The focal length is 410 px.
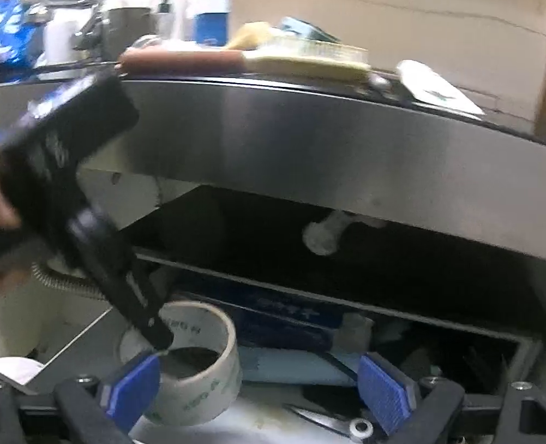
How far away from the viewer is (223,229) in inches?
18.56

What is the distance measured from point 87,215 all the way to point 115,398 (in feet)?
0.417

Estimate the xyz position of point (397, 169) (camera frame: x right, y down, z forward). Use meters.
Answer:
(0.078, -0.034, 0.245)

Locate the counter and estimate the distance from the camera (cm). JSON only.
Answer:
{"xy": [373, 129], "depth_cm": 24.2}

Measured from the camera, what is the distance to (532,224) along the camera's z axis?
22.8cm

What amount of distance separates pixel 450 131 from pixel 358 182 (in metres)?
0.068

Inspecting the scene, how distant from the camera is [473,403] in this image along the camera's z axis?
79 mm

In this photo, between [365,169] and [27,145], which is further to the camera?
[365,169]

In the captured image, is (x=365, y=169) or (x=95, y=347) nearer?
(x=365, y=169)

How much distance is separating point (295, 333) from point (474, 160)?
283 mm

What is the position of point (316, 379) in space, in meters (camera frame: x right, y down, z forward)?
(0.047, 0.167, 0.407)

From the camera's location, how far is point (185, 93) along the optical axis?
0.267 meters

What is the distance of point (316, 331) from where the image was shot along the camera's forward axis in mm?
435

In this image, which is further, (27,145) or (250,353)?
(250,353)

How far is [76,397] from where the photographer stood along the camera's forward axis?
0.252ft

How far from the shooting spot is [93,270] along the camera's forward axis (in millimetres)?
194

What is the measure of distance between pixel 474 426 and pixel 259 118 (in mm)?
223

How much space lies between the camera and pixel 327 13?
1.361ft
